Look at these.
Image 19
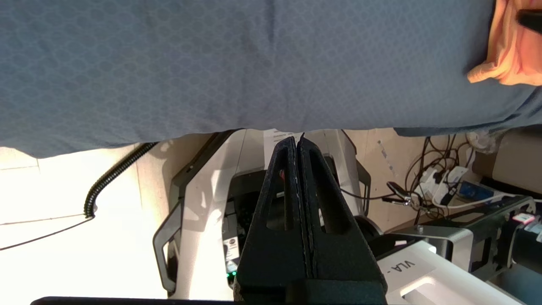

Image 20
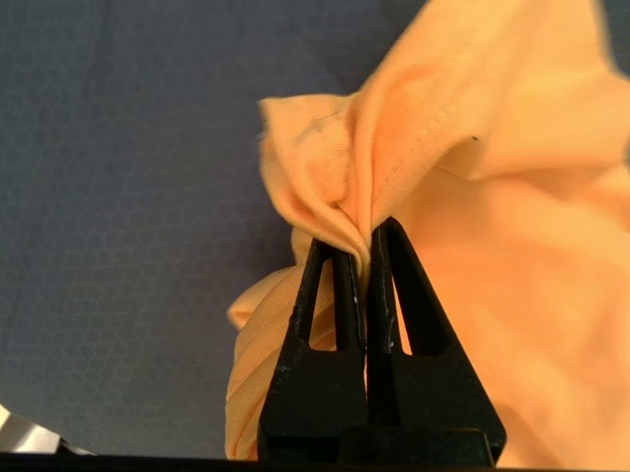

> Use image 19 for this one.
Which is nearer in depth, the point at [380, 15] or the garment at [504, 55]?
point at [380, 15]
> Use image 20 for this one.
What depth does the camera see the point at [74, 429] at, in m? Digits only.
0.205
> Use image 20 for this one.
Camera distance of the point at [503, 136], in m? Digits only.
0.135
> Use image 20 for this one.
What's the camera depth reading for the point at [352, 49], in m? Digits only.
0.179
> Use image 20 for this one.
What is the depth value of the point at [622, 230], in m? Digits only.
0.154
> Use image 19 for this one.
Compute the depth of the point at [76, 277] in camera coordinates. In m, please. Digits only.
0.736
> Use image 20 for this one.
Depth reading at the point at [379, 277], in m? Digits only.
0.103
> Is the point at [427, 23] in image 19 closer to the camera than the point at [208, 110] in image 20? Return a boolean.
False
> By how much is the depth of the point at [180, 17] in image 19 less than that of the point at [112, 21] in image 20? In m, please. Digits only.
0.026
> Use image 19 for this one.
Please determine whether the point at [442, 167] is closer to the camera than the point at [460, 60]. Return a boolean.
False
